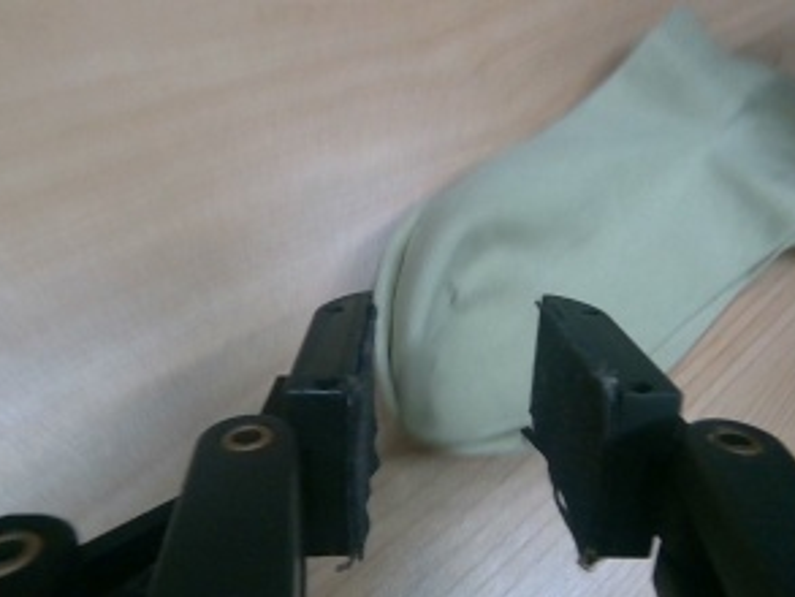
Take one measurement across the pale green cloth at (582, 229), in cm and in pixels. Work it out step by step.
Real size ~ 8.0 cm
Edges: (518, 144), (678, 356)
Apparent size = sqrt((678 - 518)**2 + (356 - 144)**2) = 266 px
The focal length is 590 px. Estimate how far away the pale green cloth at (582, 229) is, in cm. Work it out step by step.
Distance from the camera = focal length * real size / apparent size = 590 * 8.0 / 266 = 17.7 cm
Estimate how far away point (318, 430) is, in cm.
7.7
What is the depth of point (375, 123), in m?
0.179
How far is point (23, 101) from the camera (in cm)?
15.4
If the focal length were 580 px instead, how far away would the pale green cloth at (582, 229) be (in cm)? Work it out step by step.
Distance from the camera = focal length * real size / apparent size = 580 * 8.0 / 266 = 17.4 cm
